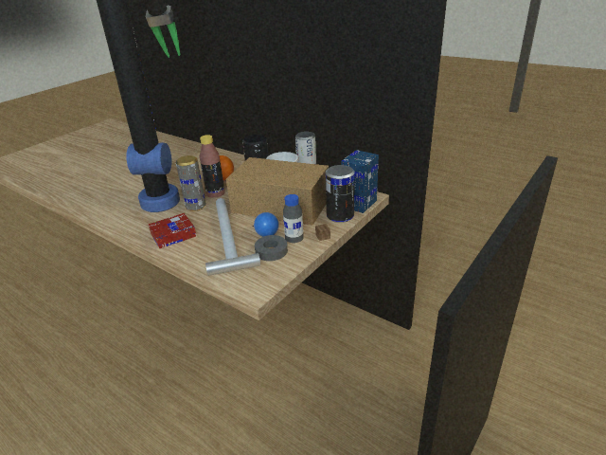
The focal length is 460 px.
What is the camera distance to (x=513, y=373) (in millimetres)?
1488

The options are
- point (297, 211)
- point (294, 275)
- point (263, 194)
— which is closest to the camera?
point (294, 275)

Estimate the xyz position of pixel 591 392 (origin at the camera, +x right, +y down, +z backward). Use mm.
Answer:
(876, 502, -1418)

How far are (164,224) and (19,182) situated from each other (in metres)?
0.63

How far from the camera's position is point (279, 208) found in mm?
1085

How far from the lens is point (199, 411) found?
55.77 inches

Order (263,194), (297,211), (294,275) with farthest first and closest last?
(263,194) > (297,211) > (294,275)

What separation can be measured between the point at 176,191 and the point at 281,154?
29.8cm

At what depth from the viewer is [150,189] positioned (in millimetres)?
1152

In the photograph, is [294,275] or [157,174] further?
[157,174]

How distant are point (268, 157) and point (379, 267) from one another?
62.2cm

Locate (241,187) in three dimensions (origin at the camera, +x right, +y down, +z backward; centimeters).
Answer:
(-14.7, -9.7, -109.1)

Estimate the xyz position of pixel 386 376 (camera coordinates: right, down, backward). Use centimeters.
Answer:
(27.1, 48.5, -149.9)

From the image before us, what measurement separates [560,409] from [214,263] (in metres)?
1.14

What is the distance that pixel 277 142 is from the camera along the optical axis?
1.62m

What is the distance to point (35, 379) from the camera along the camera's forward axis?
1.55 meters

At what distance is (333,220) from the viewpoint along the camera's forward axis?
1.08m

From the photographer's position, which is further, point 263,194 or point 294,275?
point 263,194

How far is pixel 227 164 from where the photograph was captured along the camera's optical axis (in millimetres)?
1265

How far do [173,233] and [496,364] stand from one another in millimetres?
831

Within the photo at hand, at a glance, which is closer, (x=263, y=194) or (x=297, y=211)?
(x=297, y=211)

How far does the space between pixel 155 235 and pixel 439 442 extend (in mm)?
700

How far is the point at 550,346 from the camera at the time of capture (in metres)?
1.58
